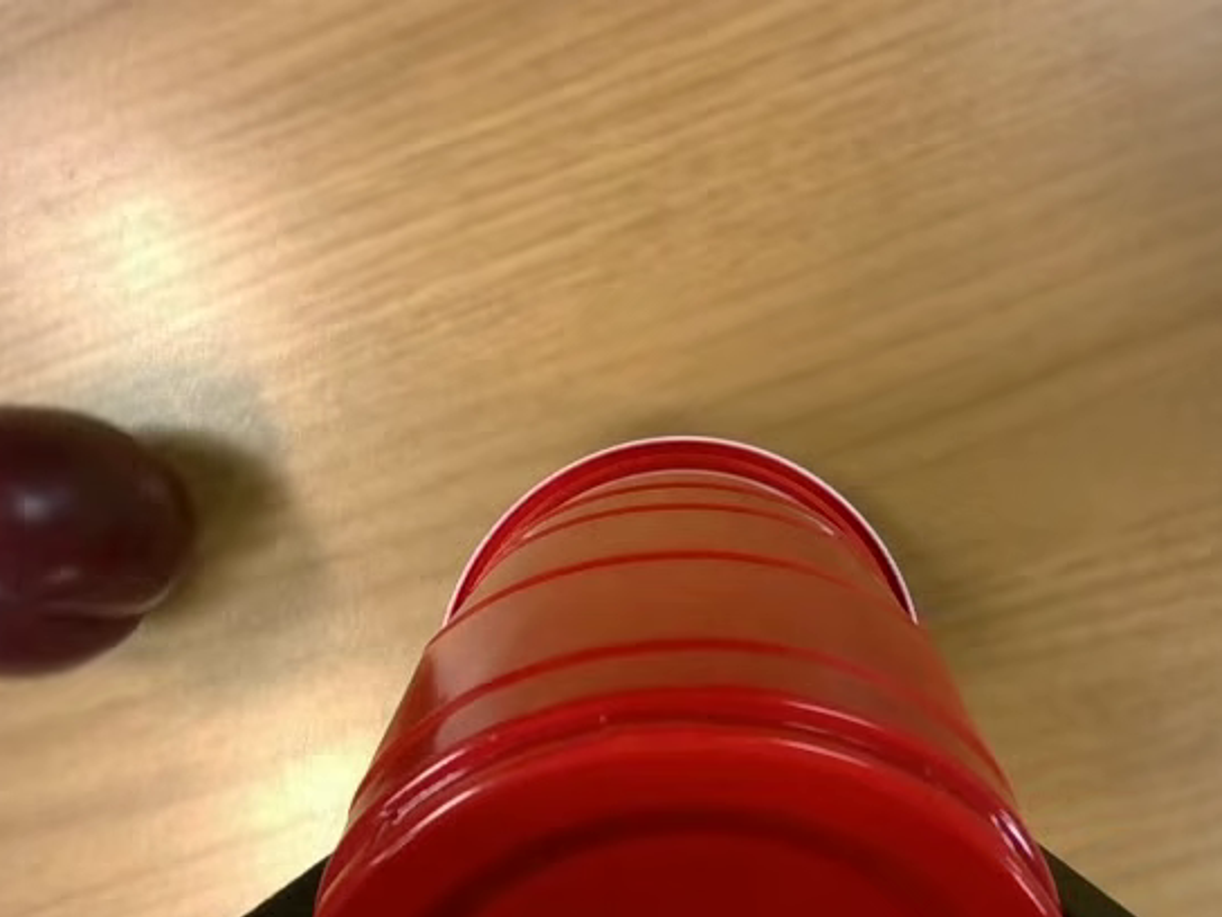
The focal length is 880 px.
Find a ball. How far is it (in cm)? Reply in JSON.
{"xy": [77, 542], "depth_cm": 15.5}
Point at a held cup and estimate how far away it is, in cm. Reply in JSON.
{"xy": [688, 834], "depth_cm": 6.0}
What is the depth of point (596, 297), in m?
0.185
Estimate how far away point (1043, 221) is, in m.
0.180
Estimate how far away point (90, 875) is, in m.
0.196
